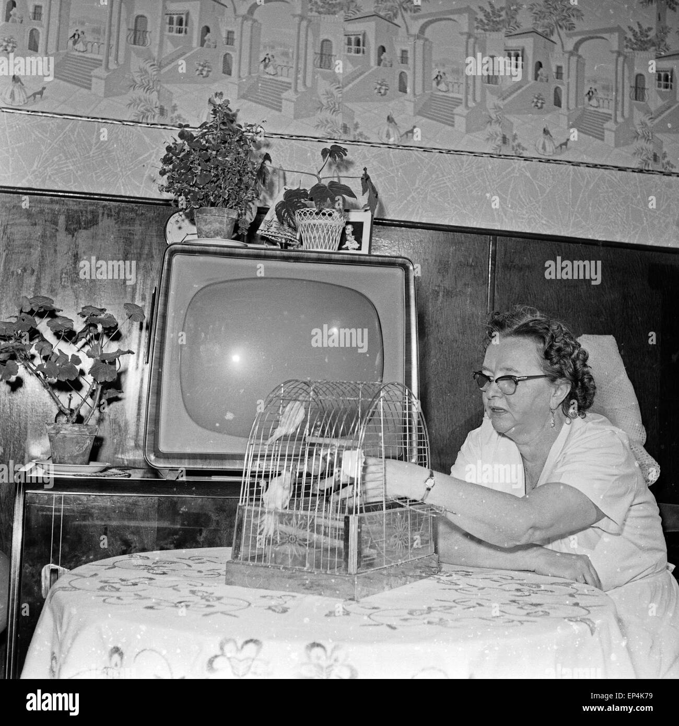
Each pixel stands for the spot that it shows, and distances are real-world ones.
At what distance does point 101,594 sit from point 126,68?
6.88ft

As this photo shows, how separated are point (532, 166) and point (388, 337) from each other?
1.16 metres

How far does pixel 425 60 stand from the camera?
125 inches

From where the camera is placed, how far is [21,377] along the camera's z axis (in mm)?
2822

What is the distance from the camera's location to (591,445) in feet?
6.44

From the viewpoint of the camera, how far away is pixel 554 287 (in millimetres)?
3213

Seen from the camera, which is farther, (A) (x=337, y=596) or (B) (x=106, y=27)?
(B) (x=106, y=27)

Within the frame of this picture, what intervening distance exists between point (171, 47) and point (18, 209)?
0.78 metres

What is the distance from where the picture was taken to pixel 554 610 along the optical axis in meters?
1.44

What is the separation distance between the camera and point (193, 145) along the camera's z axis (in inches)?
104

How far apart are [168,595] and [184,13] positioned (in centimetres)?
227

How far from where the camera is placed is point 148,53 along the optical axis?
299 centimetres

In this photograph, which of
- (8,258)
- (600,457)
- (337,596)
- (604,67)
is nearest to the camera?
(337,596)

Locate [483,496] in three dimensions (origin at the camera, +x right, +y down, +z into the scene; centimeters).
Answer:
(29, 27, 172)

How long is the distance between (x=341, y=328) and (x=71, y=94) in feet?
4.27

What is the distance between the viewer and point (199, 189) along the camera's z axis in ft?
8.72

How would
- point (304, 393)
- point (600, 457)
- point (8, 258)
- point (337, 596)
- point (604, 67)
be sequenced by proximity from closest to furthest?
point (337, 596) < point (600, 457) < point (304, 393) < point (8, 258) < point (604, 67)

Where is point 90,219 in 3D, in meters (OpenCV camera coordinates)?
(-0.84, -0.48, 2.88)

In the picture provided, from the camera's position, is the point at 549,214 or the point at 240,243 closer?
the point at 240,243

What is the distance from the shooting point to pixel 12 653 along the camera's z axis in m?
2.14

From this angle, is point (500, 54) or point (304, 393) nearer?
point (304, 393)

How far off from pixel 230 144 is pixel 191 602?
1.66 m

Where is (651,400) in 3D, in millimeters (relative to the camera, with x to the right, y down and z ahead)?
(1191, 144, 3264)
